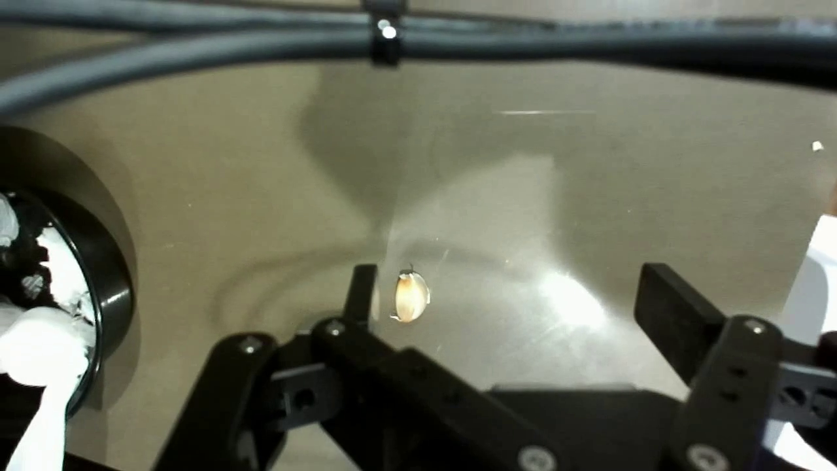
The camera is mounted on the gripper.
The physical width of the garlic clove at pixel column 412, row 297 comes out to 22 mm.
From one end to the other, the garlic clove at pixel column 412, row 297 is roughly 32 mm.
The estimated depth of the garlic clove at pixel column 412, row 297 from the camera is 291 mm.
